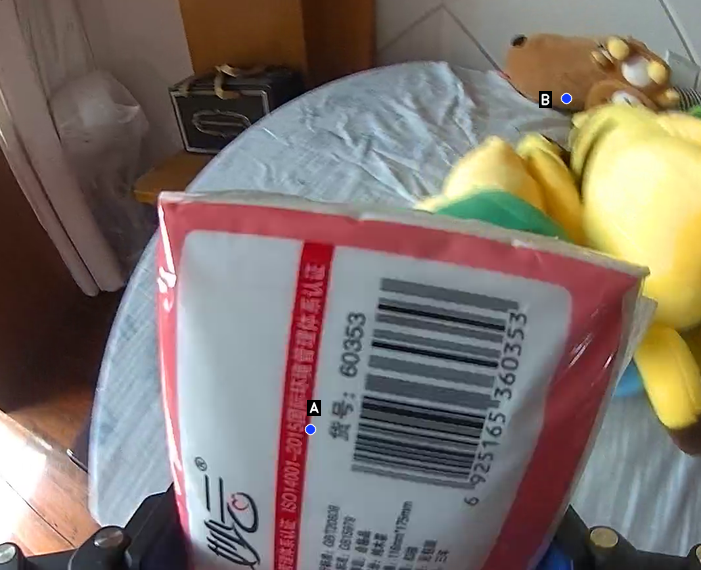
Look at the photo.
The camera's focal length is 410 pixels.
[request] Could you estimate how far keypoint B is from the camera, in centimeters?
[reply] 53.8
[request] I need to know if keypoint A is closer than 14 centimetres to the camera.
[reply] Yes.
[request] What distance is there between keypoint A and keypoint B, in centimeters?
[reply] 68.0
